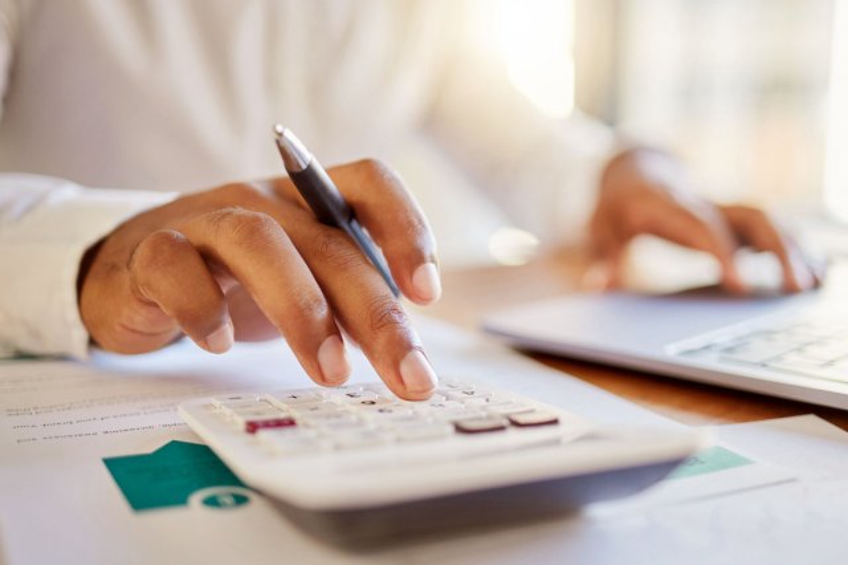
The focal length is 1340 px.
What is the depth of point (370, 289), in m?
0.51
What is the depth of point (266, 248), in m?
0.51
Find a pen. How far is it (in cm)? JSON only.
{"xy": [326, 198], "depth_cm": 55.6}
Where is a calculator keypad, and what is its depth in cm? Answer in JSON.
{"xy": [375, 415], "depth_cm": 44.5}
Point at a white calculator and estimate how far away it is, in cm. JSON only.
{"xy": [425, 451], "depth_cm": 40.8}
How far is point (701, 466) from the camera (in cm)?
45.7
